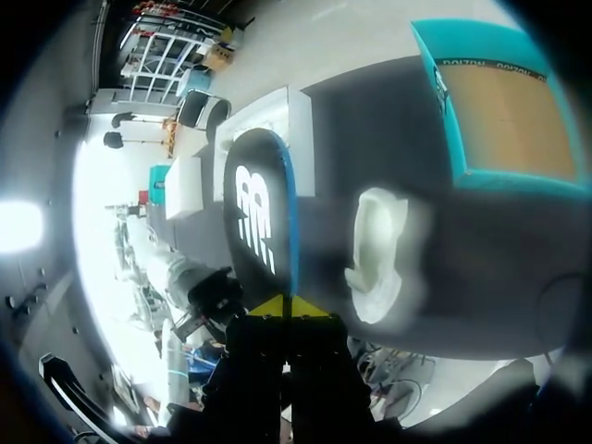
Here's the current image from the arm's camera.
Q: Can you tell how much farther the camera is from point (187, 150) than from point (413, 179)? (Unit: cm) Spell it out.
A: two hundred ninety centimetres
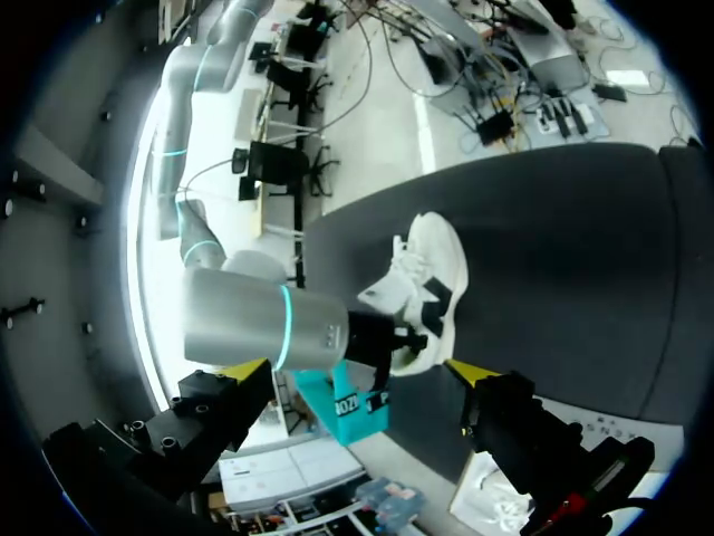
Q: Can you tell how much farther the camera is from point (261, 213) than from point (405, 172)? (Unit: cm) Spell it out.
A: ninety-eight centimetres
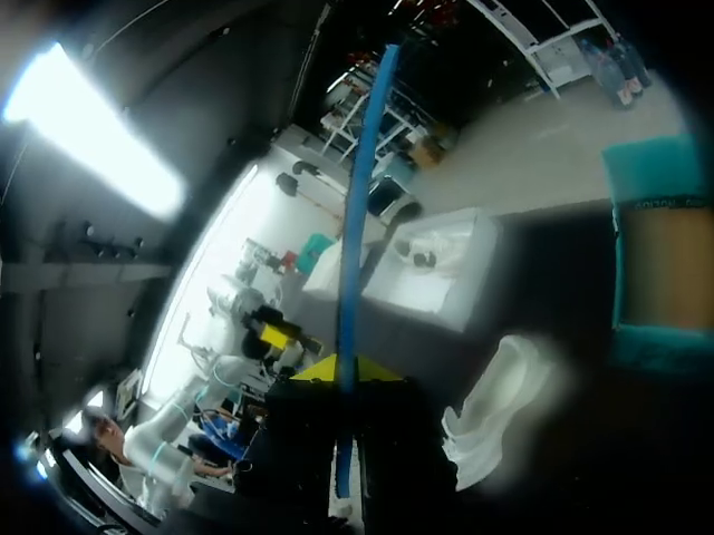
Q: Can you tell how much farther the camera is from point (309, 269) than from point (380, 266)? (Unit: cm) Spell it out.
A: one hundred seven centimetres
